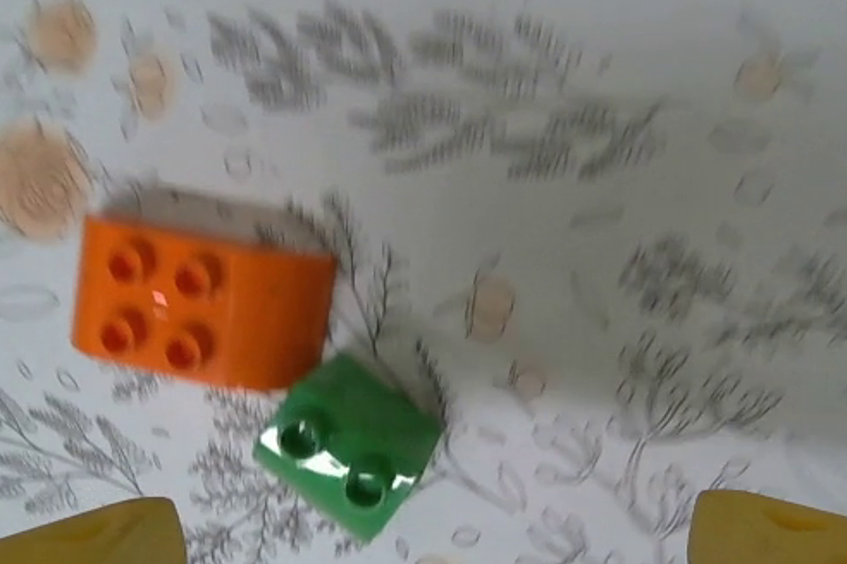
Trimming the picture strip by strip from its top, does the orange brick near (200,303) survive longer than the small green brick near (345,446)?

No.

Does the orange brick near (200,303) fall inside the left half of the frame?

Yes.

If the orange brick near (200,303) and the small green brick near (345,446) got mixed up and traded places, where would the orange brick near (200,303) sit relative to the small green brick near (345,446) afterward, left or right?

Right.

